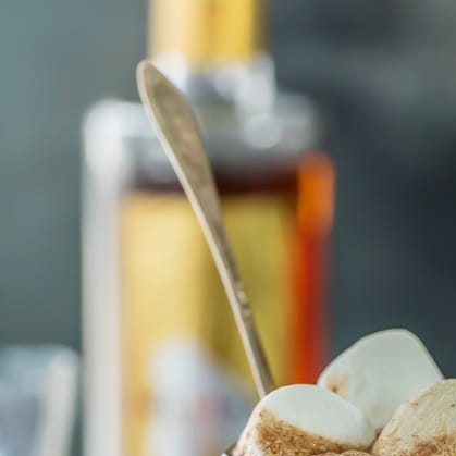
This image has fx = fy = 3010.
Question: Farther one, the metal spoon near (202, 204) or the bottle label near (190, 384)?
Answer: the bottle label

Question: What is the depth value of the toasted marshmallow near (448, 432) (inches)? A rough figure will do.
Answer: 28 in

Question: Distance from the metal spoon near (202, 204) to the toasted marshmallow near (448, 432) (inches)? A rough figure will do.
Answer: 4 in

